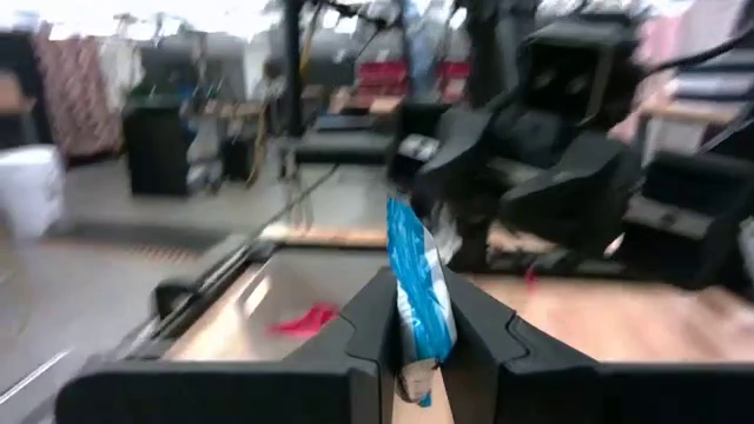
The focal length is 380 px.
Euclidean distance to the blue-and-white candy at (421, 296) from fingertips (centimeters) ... 3
